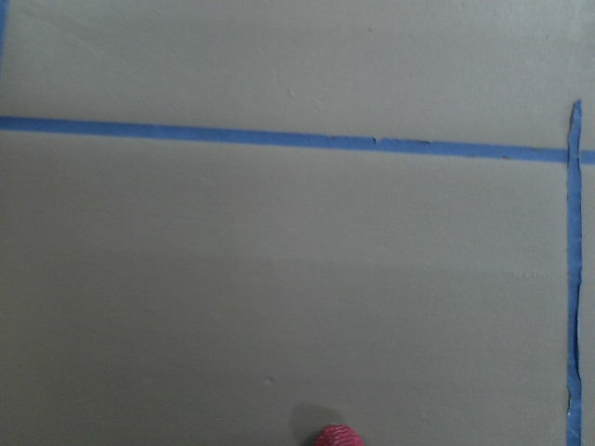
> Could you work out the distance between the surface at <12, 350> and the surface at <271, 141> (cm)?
21.7
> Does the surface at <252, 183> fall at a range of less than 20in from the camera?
Yes.
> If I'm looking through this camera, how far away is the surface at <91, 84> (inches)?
11.6
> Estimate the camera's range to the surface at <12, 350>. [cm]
27.9
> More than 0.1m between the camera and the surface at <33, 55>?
Yes.
